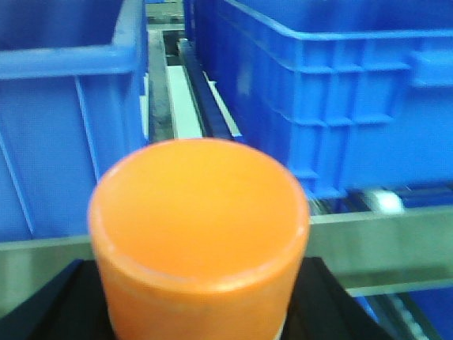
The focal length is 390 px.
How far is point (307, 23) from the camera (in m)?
0.701
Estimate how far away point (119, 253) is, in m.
0.072
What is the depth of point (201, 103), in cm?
61.6
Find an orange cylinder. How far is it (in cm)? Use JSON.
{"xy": [198, 238], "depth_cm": 7.3}
